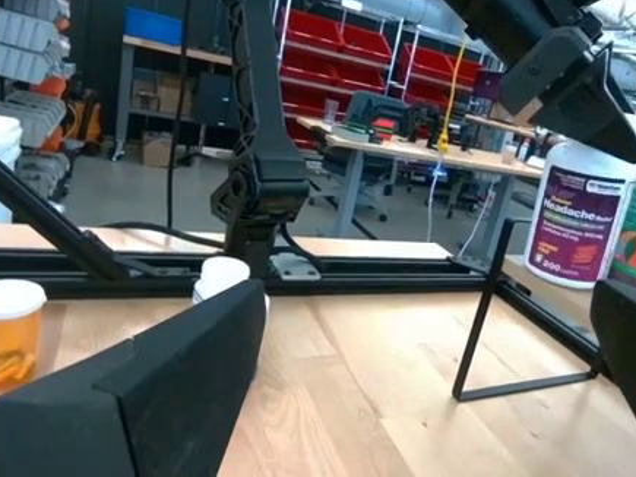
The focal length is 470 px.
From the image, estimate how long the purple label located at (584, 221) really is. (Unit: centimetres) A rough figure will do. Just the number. 8
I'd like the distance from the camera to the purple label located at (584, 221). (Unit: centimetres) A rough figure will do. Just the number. 34
